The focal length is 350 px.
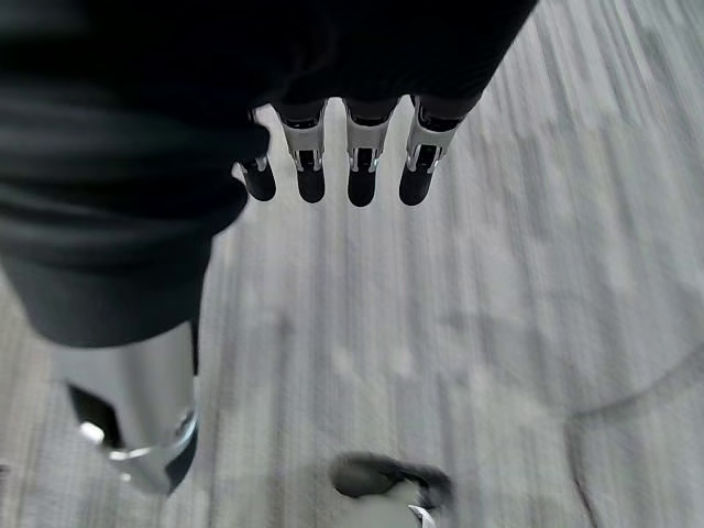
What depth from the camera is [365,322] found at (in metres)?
0.628

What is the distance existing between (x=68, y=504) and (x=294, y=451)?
1.424 ft

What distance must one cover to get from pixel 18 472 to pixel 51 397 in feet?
0.492

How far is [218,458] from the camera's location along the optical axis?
1.979 feet

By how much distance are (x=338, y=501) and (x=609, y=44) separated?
1.025 m

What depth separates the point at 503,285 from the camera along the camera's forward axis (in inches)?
24.23

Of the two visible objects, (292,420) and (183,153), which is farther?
(292,420)

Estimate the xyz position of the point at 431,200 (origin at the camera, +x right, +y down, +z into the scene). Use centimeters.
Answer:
(18.7, -15.6, 67.2)

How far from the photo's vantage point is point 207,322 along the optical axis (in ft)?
2.196

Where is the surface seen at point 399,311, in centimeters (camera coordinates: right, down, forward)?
(11.7, 5.6, 62.5)

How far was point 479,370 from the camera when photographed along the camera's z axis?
0.585 m

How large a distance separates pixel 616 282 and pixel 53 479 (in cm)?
107.4

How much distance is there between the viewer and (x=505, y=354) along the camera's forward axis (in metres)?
0.587

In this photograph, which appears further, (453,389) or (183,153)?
(453,389)

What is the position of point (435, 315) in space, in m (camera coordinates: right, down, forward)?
(0.177, 0.061, 0.616)

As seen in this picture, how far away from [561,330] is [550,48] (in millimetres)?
591

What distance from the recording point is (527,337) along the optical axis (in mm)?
590

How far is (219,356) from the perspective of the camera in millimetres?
648

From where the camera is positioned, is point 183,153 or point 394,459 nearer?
point 183,153

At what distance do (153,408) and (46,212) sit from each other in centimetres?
3.5

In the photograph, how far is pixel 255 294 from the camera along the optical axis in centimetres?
66.9

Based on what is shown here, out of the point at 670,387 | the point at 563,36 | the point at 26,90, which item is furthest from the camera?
the point at 563,36

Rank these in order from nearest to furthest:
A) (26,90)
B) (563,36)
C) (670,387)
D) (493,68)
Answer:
(26,90) < (493,68) < (670,387) < (563,36)
